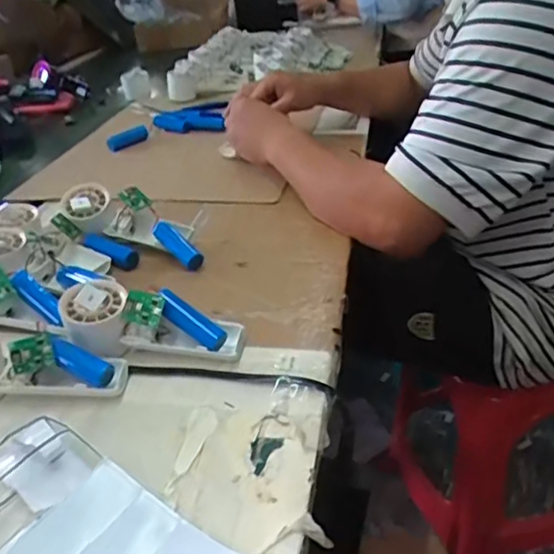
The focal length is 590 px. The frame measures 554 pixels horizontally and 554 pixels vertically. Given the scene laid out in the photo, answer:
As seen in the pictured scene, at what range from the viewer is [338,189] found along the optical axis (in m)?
0.712

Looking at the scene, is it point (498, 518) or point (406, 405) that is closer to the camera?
point (498, 518)

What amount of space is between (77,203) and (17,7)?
1326 millimetres

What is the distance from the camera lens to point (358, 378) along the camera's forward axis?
4.676ft

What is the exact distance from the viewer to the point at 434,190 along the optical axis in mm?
606

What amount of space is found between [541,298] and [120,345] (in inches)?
20.55

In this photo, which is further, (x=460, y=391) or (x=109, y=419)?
(x=460, y=391)

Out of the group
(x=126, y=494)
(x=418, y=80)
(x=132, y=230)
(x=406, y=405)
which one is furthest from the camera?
(x=406, y=405)

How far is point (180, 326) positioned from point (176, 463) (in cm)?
13.1

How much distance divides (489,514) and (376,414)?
470 millimetres

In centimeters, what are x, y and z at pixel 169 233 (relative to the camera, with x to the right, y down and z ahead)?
(-12.1, -4.9, 66.7)

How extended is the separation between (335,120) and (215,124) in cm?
21.0

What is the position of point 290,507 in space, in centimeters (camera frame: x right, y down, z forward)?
(0.9, 15.0, 38.7)

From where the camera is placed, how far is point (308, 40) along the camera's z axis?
4.638 feet

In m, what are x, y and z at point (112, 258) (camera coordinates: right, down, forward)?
(-0.181, -0.020, 0.656)

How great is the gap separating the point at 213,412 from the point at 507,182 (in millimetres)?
377

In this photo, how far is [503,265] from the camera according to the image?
0.752 m

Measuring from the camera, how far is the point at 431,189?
60.6 cm

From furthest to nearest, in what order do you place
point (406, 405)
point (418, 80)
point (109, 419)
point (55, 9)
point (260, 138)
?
point (55, 9)
point (406, 405)
point (418, 80)
point (260, 138)
point (109, 419)

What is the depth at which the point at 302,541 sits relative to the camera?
1.195 ft

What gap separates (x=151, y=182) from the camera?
101.0cm

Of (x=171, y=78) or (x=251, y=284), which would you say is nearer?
(x=251, y=284)

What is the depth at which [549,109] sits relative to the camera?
58.9cm
